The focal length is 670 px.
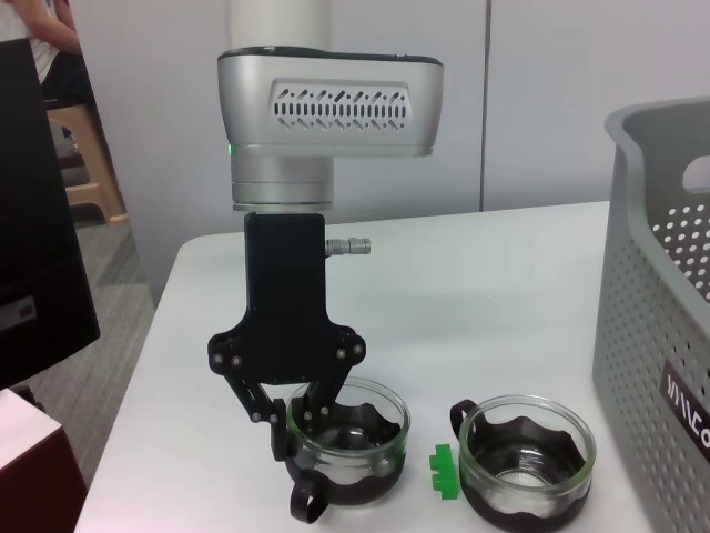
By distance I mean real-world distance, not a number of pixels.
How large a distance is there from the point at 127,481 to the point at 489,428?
0.235 m

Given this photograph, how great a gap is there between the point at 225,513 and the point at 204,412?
9.3 centimetres

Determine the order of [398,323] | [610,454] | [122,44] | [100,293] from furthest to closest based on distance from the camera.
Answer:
1. [100,293]
2. [122,44]
3. [398,323]
4. [610,454]

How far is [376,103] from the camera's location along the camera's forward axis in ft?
1.009

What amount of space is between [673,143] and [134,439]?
1.332ft

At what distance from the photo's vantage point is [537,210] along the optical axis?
0.706 m

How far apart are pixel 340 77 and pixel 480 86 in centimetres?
40.2

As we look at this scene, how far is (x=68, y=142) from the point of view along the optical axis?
2.549 m

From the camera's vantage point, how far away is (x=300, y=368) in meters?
0.352

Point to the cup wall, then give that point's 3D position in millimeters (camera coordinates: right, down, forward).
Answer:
[361, 426], at (0, 93, 399)

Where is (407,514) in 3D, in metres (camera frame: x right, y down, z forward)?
(0.027, 0.145, 0.402)

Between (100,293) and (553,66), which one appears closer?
(553,66)

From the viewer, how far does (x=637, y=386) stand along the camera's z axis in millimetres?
377

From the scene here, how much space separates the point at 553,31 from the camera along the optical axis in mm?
645

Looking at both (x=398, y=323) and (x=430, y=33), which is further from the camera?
(x=430, y=33)

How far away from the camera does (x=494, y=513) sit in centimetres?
37.6

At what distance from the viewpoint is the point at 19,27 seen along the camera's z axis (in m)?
2.021

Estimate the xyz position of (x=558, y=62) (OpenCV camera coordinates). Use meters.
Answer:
(0.192, -0.203, 0.662)
